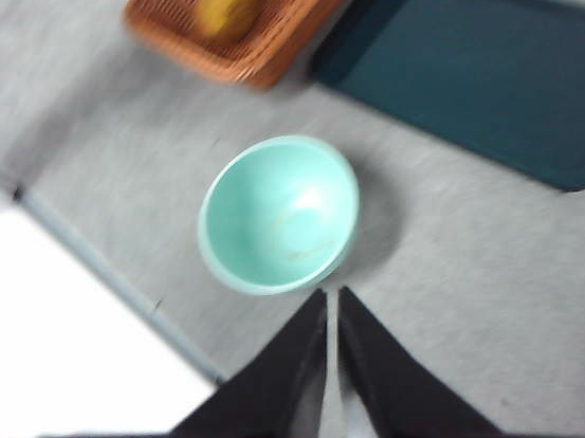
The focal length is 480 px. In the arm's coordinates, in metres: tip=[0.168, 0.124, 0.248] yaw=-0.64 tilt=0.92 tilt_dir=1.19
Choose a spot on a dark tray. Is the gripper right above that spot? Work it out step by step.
Dark tray: at (491, 74)
Going straight down, the gripper lands at: (437, 397)
Gap right in the image ≈ 0.071 m
Gap up in the image ≈ 0.245 m
Image right, in the arm's axes = (cos(yaw), sin(yaw)) = (cos(-0.64), sin(-0.64)) = (0.802, -0.597)
Image up, in the arm's axes = (-sin(yaw), cos(yaw)) = (0.597, 0.802)
Move = gap right × image right + gap up × image up = 0.071 × (0.802, -0.597) + 0.245 × (0.597, 0.802) = (0.203, 0.154) m
Target = tip + move = (0.168, 0.124) + (0.203, 0.154) = (0.371, 0.278) m
Distance to move = √(0.203² + 0.154²) = 0.255 m
Lined up (within 0.02 m)? 0.255 ≥ 0.02, so no
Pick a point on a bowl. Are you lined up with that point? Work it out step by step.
Bowl: at (279, 213)
Going straight down, the gripper lands at: (437, 397)
Gap right in the image ≈ -0.115 m
Gap up in the image ≈ 0.144 m
Image right, in the arm's axes = (cos(yaw), sin(yaw)) = (cos(-0.64), sin(-0.64)) = (0.802, -0.597)
Image up, in the arm's axes = (-sin(yaw), cos(yaw)) = (0.597, 0.802)
Move = gap right × image right + gap up × image up = -0.115 × (0.802, -0.597) + 0.144 × (0.597, 0.802) = (-0.006, 0.184) m
Target = tip + move = (0.168, 0.124) + (-0.006, 0.184) = (0.162, 0.308) m
Distance to move = √((-0.006)² + 0.184²) = 0.184 m
Lined up (within 0.02 m)? 0.184 ≥ 0.02, so no
